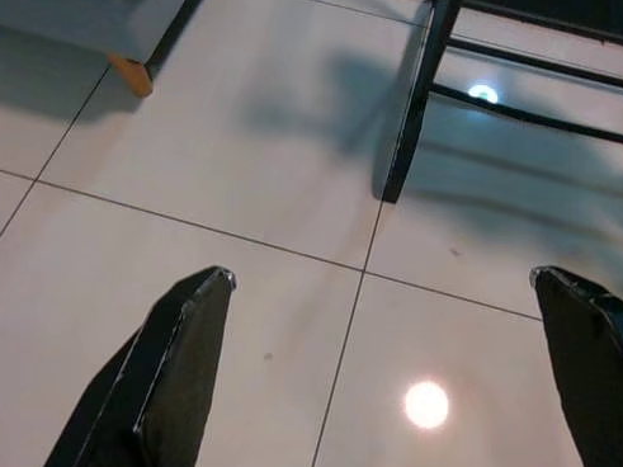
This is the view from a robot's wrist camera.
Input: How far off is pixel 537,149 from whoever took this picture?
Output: The camera sees pixel 537,149 at a depth of 877 millimeters.
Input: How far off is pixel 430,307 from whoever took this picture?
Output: The camera sees pixel 430,307 at a depth of 762 millimeters.
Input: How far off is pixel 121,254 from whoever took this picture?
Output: The camera sees pixel 121,254 at a depth of 788 millimeters.
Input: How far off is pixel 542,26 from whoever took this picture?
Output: The camera sees pixel 542,26 at a depth of 1010 millimeters.
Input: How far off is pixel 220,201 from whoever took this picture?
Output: The camera sees pixel 220,201 at a depth of 827 millimeters.
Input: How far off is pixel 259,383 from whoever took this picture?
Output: The camera sees pixel 259,383 at a depth of 714 millimeters.
